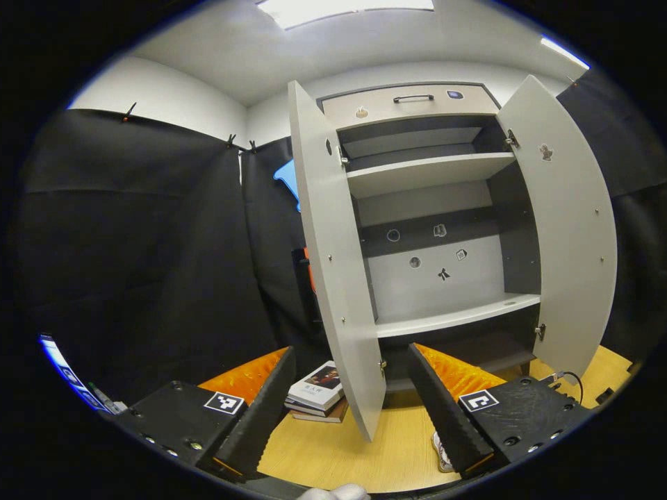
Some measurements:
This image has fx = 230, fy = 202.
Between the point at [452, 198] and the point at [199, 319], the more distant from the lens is the point at [199, 319].
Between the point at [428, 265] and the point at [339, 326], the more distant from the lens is the point at [428, 265].
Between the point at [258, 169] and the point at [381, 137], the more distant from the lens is the point at [258, 169].
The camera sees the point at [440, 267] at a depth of 633 mm.
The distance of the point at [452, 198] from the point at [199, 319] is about 1058 mm.
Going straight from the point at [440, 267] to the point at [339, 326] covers 491 mm.
